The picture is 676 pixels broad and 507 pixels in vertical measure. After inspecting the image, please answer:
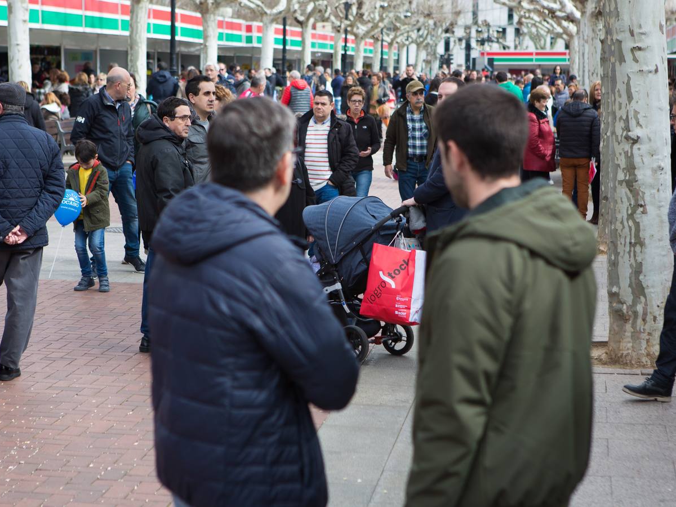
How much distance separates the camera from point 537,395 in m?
2.25

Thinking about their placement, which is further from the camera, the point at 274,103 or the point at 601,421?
the point at 601,421

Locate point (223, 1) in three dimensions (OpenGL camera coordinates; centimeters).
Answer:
(-384, 843, -3370)

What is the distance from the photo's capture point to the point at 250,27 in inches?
1985

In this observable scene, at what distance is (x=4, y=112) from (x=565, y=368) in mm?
4982

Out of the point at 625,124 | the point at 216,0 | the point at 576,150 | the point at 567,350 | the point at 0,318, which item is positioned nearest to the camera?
the point at 567,350

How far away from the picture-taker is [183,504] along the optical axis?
2559mm

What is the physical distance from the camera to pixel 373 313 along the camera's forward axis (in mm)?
6404

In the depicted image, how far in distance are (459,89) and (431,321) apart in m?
0.56

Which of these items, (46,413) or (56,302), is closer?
(46,413)

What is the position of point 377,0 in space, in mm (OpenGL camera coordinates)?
(2456, 15838, -62913)

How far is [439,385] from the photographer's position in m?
2.19

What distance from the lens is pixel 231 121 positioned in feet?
7.94

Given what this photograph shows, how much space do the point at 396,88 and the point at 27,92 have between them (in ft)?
73.8

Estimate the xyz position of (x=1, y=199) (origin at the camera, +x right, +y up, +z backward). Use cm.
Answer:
(-209, 34, -627)

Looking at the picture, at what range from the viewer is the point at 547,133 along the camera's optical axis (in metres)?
12.6

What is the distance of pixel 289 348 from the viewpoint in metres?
2.32

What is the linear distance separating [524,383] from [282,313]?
1.87 feet

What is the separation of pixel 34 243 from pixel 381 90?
23.3m

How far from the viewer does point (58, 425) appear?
555 centimetres

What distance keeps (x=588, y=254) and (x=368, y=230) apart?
4.25 m

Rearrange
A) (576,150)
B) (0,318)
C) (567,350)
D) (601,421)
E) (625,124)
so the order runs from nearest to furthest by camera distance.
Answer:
(567,350) < (601,421) < (625,124) < (0,318) < (576,150)

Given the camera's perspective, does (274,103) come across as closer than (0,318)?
Yes
